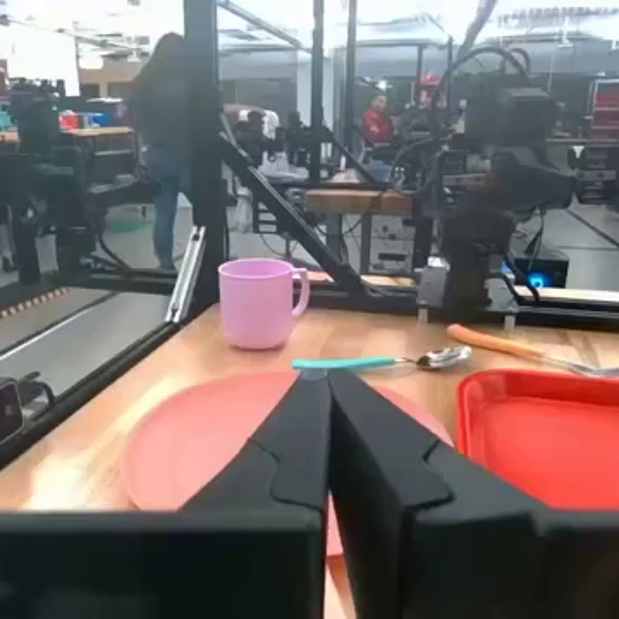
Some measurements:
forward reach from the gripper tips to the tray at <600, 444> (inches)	11.0
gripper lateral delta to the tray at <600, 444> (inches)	right by 9.8
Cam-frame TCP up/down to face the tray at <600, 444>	down
